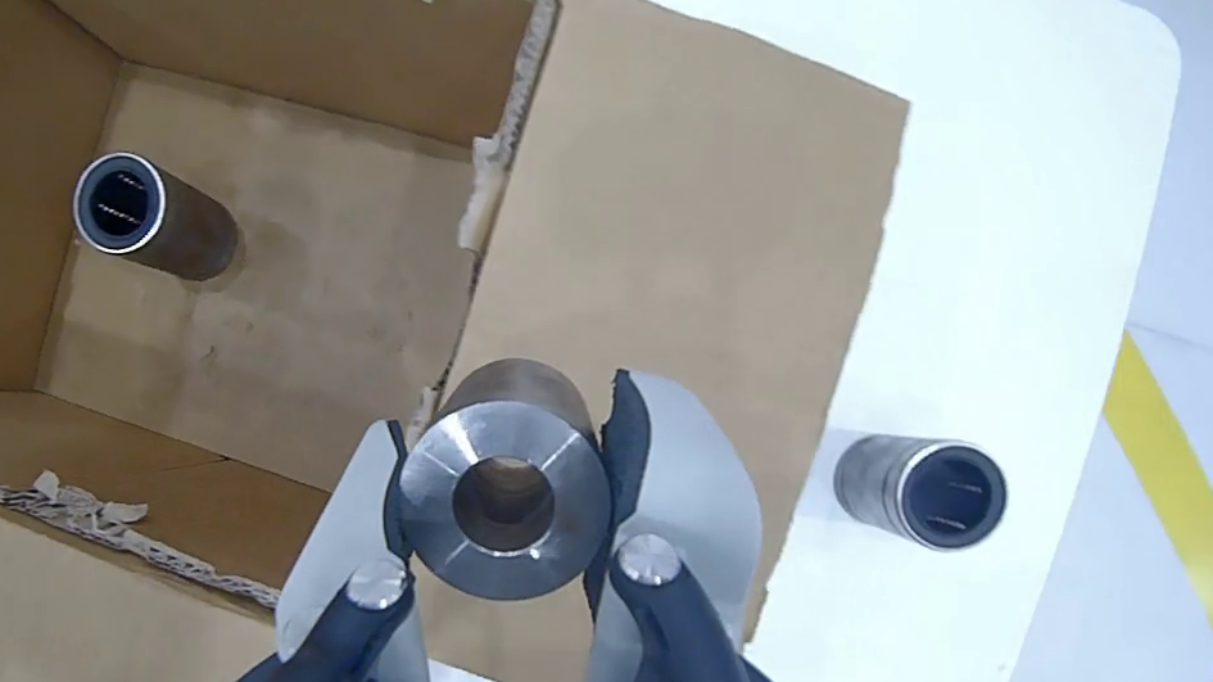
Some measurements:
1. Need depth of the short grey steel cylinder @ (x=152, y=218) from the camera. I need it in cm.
From where the picture was taken, the short grey steel cylinder @ (x=152, y=218) is about 30.0 centimetres away.
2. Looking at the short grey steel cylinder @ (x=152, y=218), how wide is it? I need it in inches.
The short grey steel cylinder @ (x=152, y=218) has a width of 1.8 inches.
